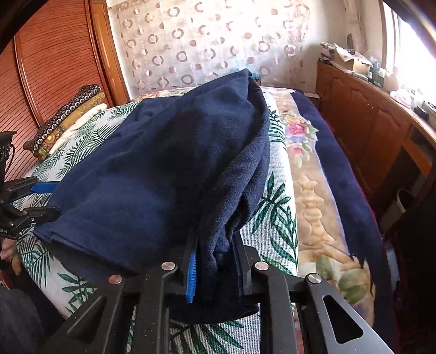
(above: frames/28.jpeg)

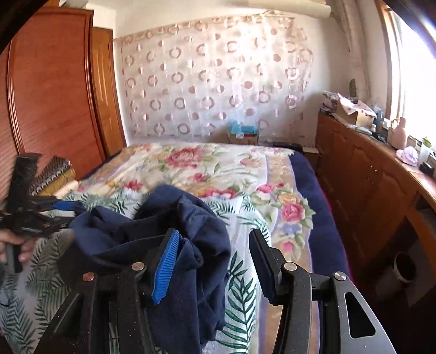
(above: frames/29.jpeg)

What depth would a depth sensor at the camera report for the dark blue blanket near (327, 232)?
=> Roughly 57.4 cm
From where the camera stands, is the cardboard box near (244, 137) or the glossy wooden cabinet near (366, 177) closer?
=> The glossy wooden cabinet
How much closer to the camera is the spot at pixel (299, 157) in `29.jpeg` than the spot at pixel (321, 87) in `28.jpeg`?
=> 27.3 cm
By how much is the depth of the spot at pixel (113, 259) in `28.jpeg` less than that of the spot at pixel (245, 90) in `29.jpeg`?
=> 159.3 cm
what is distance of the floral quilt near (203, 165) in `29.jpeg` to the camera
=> Roughly 111.2 cm
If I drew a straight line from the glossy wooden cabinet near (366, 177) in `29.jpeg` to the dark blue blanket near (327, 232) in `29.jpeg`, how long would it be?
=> Roughly 64.2 cm
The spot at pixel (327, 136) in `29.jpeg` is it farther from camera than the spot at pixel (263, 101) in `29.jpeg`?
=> No
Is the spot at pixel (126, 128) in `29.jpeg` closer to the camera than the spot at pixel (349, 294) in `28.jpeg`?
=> No
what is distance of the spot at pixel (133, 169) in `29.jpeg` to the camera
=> Roughly 111.0 cm
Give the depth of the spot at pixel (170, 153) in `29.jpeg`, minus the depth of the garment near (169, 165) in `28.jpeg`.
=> 113.3 cm
